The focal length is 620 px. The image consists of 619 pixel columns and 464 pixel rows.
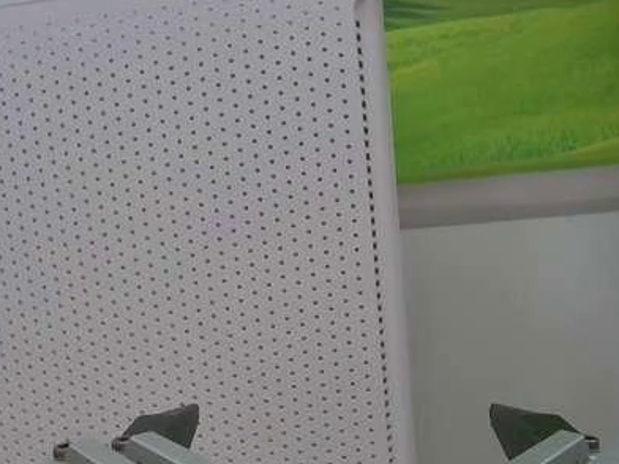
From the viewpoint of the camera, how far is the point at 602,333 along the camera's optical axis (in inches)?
45.90

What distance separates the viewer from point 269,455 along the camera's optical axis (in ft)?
2.36

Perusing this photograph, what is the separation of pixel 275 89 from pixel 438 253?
61.5 centimetres

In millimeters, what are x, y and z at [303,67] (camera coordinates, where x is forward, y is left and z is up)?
(682, 6, 176)

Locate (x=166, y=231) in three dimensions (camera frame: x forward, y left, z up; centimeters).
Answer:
(71.6, 16.3, 0.0)

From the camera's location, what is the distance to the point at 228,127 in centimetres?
69.7

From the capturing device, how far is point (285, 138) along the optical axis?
689 millimetres

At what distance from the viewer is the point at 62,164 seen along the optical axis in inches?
28.61

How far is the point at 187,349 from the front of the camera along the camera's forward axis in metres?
0.72

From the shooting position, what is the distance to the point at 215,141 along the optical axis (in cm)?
70.0

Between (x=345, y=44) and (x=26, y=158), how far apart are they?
0.39 meters

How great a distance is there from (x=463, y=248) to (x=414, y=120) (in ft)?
0.85

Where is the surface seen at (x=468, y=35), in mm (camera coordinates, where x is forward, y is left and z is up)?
(1152, -288, 355)

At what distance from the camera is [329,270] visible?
693 millimetres

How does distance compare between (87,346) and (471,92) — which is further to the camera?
(471,92)

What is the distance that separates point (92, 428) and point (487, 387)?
2.528ft

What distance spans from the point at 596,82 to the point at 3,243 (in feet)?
3.27

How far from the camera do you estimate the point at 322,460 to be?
71.1 cm

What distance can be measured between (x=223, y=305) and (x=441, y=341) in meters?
0.63

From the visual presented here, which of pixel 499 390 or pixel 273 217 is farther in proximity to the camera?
pixel 499 390
